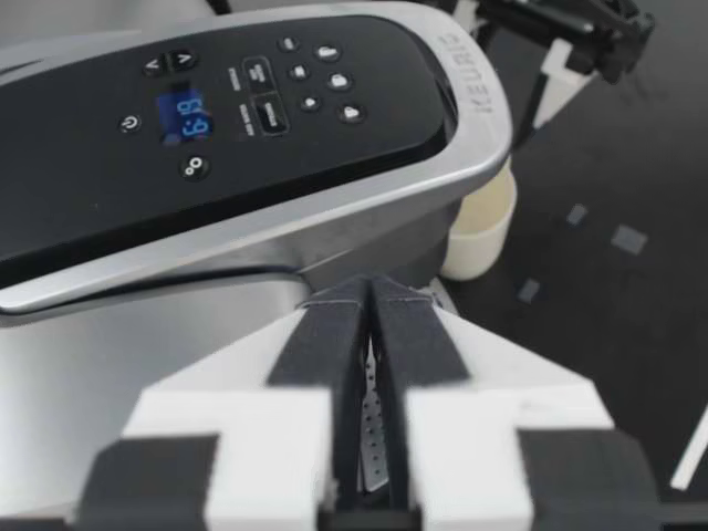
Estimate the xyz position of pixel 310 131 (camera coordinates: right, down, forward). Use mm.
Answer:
(-24, -47, 254)

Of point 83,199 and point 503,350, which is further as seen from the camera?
point 83,199

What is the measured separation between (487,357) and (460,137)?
19.5 centimetres

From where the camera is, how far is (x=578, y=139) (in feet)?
1.958

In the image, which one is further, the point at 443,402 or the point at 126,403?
the point at 126,403

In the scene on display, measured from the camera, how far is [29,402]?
0.218m

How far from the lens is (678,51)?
625 mm

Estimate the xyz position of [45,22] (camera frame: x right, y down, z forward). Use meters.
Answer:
(-0.139, -0.100, 0.295)

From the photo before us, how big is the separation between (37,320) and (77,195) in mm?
44

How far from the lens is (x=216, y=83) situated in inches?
10.31

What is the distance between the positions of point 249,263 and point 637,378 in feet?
1.160

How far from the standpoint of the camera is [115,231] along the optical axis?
23.5 centimetres

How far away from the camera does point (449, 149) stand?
26.0 cm

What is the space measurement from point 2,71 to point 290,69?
0.117m

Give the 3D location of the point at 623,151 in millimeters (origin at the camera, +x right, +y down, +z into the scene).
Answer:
(205, -92, 587)

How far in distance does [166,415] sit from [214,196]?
0.184 metres

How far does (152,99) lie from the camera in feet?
0.847

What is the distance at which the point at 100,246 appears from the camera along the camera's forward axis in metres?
0.237

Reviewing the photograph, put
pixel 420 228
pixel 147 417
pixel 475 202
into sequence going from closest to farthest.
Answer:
1. pixel 147 417
2. pixel 420 228
3. pixel 475 202

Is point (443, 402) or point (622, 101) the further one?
point (622, 101)

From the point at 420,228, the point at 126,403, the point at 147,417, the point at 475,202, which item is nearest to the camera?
the point at 147,417

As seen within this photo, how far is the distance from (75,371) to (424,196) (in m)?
0.131

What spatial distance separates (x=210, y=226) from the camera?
0.787 feet
